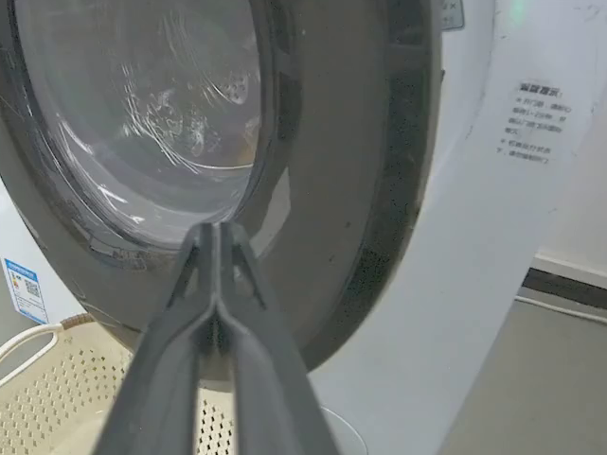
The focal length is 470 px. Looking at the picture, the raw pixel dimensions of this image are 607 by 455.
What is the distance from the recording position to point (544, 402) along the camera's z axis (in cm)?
74.5

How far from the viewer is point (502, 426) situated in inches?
27.57

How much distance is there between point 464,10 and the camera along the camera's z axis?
30.4cm

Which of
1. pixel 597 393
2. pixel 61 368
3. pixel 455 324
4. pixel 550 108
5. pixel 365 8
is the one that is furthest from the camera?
pixel 597 393

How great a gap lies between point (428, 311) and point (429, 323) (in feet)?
0.039

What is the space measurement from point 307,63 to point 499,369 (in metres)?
0.720

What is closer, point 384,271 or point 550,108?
point 384,271

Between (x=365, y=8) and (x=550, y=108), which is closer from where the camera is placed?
(x=365, y=8)

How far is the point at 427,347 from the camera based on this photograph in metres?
0.416

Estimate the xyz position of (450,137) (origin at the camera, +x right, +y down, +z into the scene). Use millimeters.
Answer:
(96, -61, 336)

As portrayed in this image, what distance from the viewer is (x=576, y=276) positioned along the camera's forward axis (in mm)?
910

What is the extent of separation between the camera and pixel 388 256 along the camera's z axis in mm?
211

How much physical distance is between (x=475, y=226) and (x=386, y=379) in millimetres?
179

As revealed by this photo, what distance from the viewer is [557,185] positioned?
1.043ft

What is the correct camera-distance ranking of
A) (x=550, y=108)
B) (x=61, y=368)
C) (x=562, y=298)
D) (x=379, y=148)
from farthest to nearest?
1. (x=562, y=298)
2. (x=61, y=368)
3. (x=550, y=108)
4. (x=379, y=148)

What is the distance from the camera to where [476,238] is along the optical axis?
13.93 inches

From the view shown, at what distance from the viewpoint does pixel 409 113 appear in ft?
0.594

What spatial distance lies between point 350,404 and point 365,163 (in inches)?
13.87

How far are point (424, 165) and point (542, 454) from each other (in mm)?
634

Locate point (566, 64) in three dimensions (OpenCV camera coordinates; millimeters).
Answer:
(144, -91, 285)

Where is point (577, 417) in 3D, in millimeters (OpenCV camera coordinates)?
(375, 265, 730)

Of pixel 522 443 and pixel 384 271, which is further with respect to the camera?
pixel 522 443

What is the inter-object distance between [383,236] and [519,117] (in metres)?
0.155
